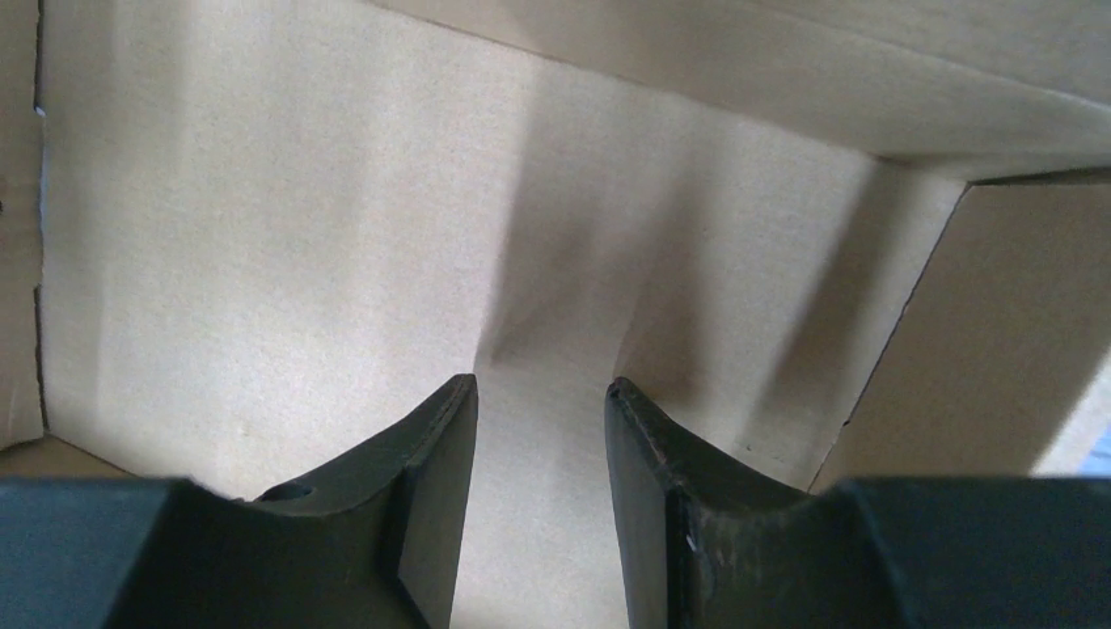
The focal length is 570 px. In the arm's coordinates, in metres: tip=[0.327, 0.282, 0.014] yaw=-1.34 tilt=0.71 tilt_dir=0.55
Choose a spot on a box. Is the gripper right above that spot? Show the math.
Box: at (549, 195)
Where the gripper would land: (541, 385)
Gap right in the picture ≈ 0.002 m
Gap up in the picture ≈ 0.050 m
Picture right, in the arm's axes = (cos(yaw), sin(yaw)) = (cos(-1.34), sin(-1.34)) = (0.229, -0.973)
Picture up, in the arm's axes = (-sin(yaw), cos(yaw)) = (0.973, 0.229)
Move = gap right × picture right + gap up × picture up = 0.002 × (0.229, -0.973) + 0.050 × (0.973, 0.229) = (0.049, 0.010) m
Target = tip + move = (0.327, 0.282) + (0.049, 0.010) = (0.376, 0.292) m
Distance to move = √(0.049² + 0.010²) = 0.050 m
Lined up (within 0.02 m)? 0.050 ≥ 0.02, so no
